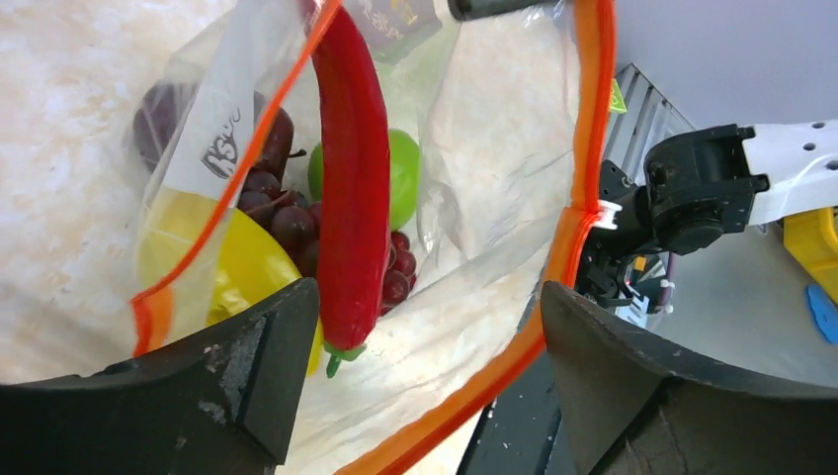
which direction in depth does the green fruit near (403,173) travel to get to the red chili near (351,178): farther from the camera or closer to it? Closer.
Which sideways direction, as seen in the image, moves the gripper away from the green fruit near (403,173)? Right.
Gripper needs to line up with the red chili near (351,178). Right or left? Left.
